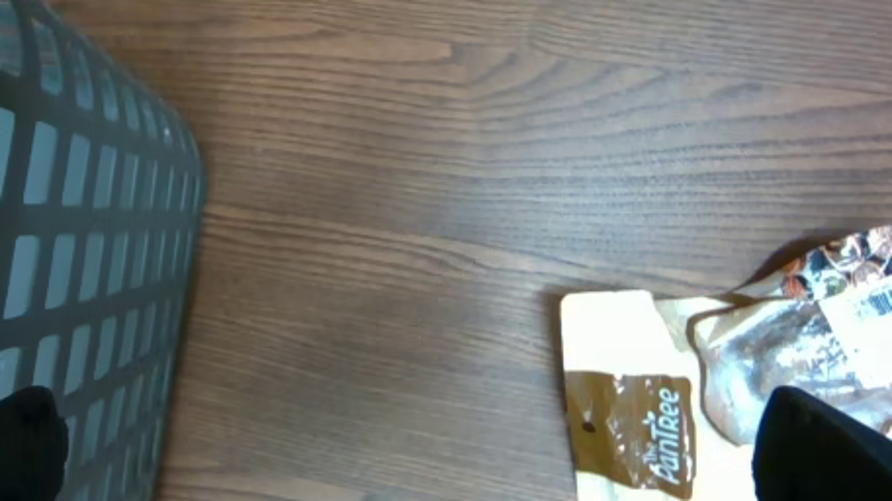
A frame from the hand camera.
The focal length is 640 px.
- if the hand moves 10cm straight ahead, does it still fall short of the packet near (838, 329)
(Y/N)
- Y
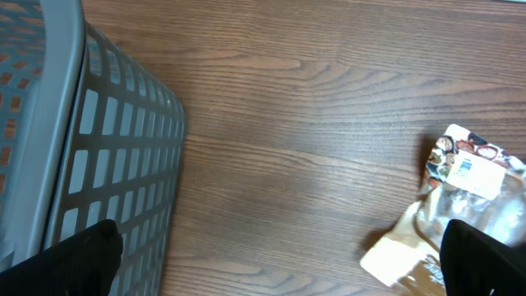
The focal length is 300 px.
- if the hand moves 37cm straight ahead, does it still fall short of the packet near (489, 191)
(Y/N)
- N
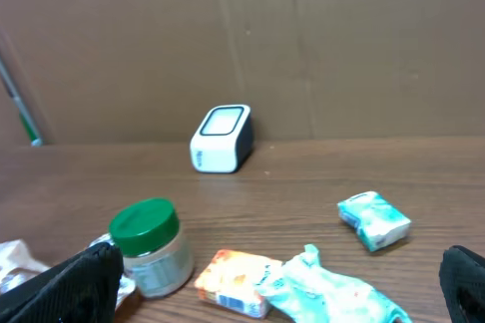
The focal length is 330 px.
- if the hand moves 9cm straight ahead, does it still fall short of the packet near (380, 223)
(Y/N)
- Y
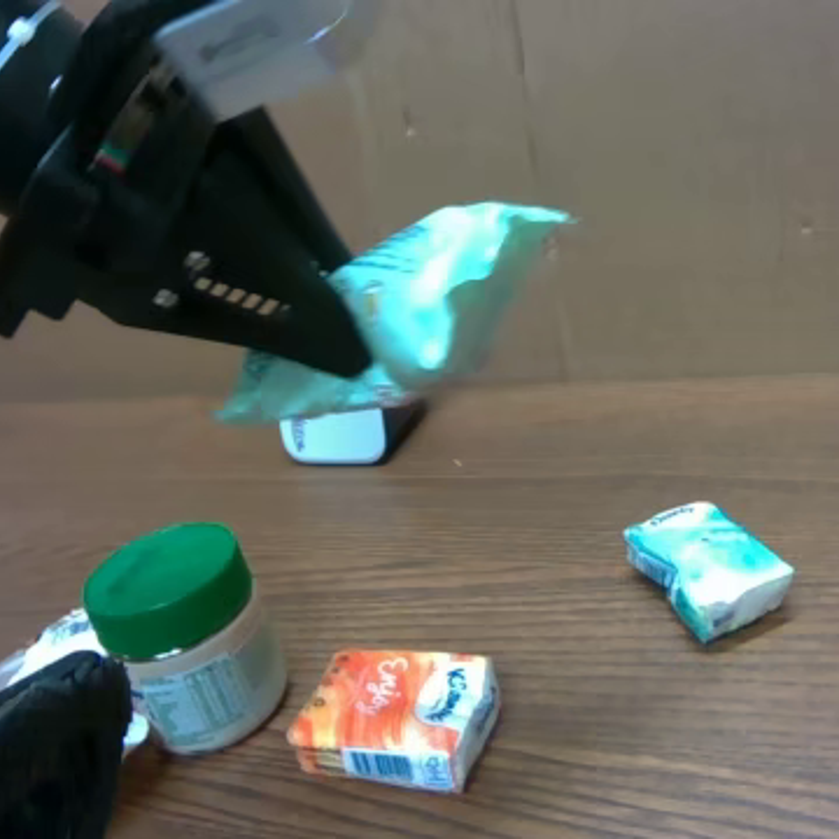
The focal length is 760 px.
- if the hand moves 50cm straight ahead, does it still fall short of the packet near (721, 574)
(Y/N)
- N
